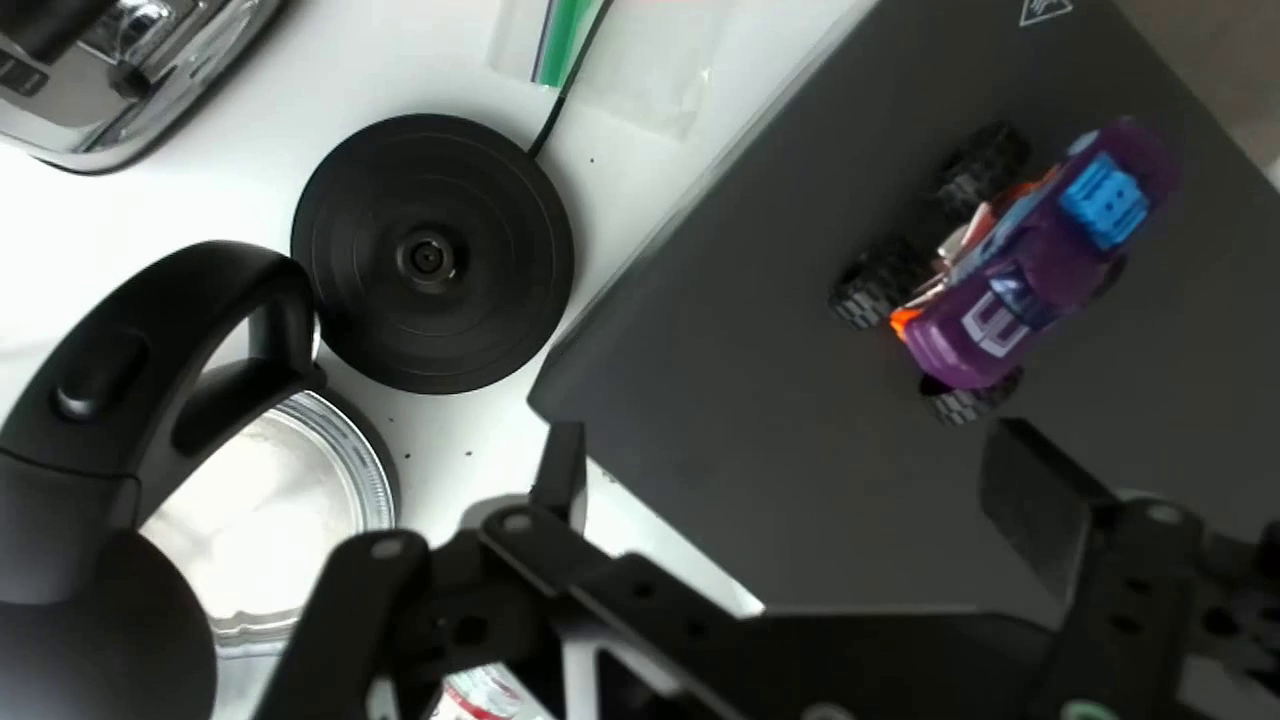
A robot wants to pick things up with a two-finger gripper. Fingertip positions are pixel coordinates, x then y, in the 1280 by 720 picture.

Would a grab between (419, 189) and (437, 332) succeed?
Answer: Yes

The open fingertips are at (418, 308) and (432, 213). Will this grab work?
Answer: Yes

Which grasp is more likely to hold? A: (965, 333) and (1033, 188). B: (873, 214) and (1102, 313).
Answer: B

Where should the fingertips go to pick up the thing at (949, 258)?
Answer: [[915, 188], [1075, 321]]

